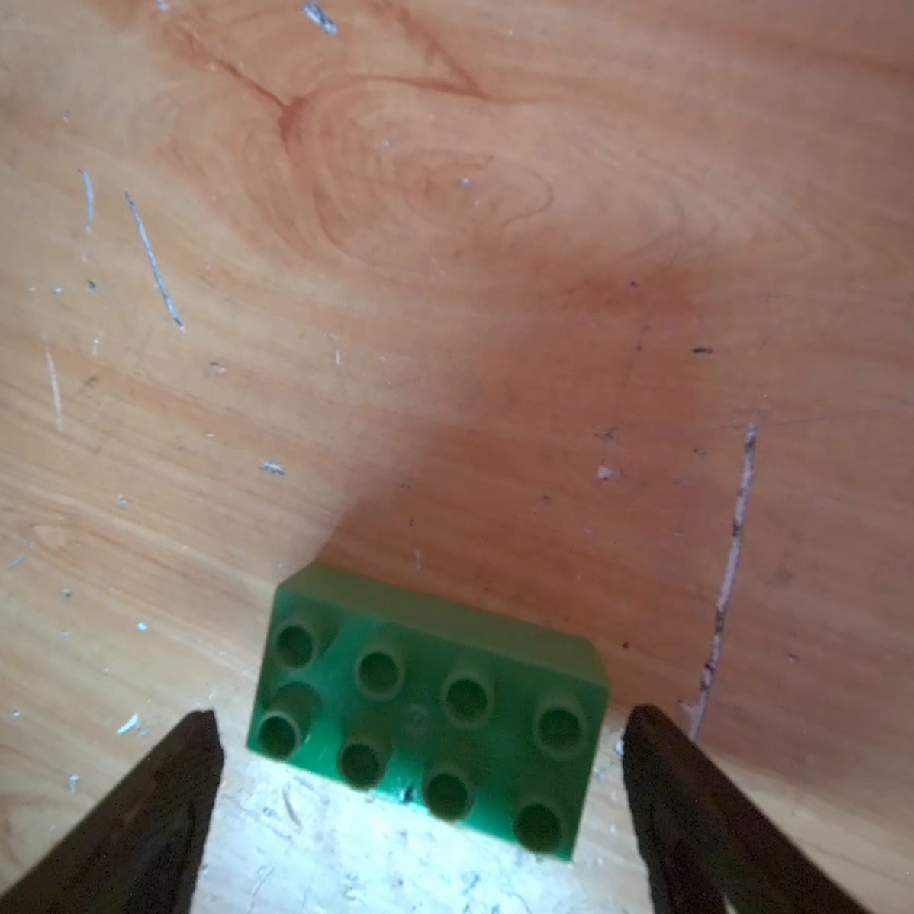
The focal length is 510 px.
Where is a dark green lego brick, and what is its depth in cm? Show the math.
Location: (437, 702)
Edges: (263, 661), (593, 754)
Size in pixels = sqrt((593 - 263)**2 + (754 - 661)**2) = 343 px
True size ~ 6.2 cm
Depth = focal length * true size / size in pixels = 510 * 6.2 / 343 = 9.2 cm
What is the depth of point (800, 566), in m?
0.10
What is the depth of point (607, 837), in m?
0.11
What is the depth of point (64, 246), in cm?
12.8
